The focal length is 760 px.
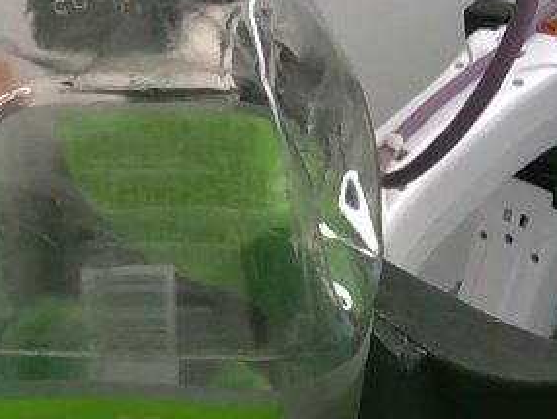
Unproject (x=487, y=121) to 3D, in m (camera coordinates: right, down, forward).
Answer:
(0.097, -0.043, 0.382)

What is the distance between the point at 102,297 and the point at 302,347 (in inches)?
0.83

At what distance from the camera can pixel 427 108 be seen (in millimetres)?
394

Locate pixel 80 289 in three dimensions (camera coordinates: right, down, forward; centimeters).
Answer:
(-2.0, 0.8, 7.6)

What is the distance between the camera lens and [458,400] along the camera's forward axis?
69 mm

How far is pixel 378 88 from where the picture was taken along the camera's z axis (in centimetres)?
79.2

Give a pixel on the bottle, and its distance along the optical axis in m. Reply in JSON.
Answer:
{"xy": [127, 227], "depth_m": 0.077}

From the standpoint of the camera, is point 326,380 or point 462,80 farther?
point 462,80

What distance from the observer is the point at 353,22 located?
2.474 ft

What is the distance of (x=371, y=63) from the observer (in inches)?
30.61

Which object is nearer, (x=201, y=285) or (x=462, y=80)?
(x=201, y=285)

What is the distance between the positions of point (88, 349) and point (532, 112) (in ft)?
1.167

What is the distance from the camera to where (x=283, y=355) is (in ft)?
0.266

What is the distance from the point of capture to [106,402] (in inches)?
2.99

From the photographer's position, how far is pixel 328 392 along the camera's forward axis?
0.277 feet

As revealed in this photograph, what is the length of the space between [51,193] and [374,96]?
736 millimetres
